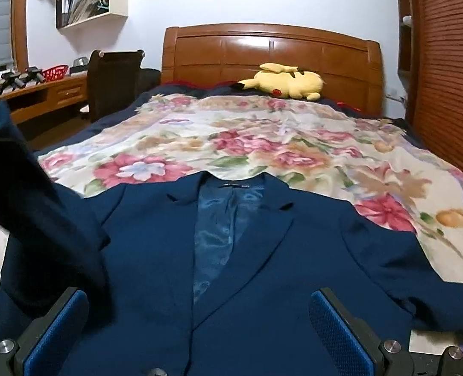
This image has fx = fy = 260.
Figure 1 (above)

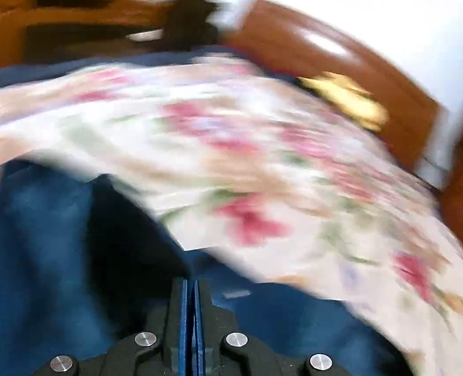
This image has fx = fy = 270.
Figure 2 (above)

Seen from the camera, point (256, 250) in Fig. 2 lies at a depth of 0.33 m.
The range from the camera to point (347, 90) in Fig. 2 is 1.31 m.
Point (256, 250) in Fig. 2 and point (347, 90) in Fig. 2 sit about 1.31 m from each other.
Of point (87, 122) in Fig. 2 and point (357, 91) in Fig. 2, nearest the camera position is point (87, 122) in Fig. 2.
